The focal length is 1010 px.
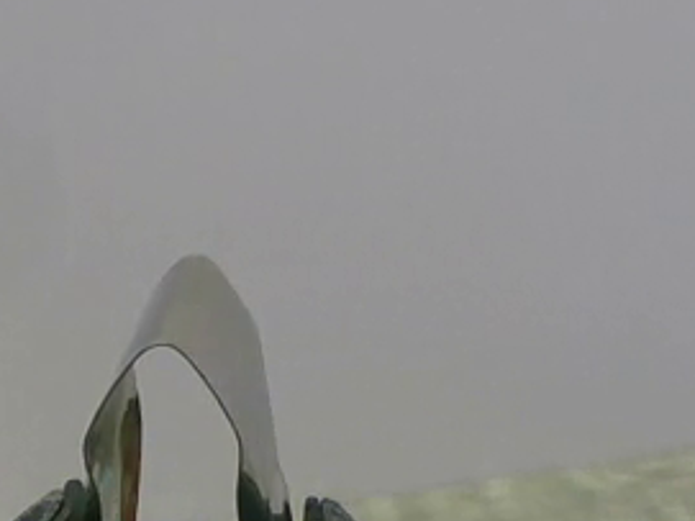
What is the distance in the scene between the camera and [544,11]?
0.592 meters

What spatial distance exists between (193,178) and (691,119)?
0.320 meters

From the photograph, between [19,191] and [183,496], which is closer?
[19,191]

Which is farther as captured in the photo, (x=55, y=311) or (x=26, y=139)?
(x=55, y=311)

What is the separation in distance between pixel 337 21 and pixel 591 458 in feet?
1.294

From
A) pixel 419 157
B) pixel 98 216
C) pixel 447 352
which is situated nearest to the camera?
pixel 98 216

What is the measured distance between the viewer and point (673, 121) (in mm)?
661

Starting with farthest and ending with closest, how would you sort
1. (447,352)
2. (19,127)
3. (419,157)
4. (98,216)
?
(447,352) > (419,157) > (98,216) > (19,127)

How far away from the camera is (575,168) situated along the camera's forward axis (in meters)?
0.647

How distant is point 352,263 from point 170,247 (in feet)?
0.373

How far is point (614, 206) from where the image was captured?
670mm

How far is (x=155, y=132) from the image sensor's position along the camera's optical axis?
530 mm

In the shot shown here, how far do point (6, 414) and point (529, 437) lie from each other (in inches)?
14.60

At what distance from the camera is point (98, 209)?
53.4 cm

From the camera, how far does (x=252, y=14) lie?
526 millimetres

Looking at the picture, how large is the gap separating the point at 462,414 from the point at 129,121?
0.312 metres

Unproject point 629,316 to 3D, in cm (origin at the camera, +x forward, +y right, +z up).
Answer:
(71.8, 19.3, -4.1)

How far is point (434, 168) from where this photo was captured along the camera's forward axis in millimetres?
607

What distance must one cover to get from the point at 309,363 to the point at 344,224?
0.300ft

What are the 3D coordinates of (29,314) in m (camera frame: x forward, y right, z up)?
(0.540, -0.175, -0.029)

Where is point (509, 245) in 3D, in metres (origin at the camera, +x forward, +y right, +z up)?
(0.652, 0.100, 0.008)

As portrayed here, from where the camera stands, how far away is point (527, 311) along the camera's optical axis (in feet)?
2.230
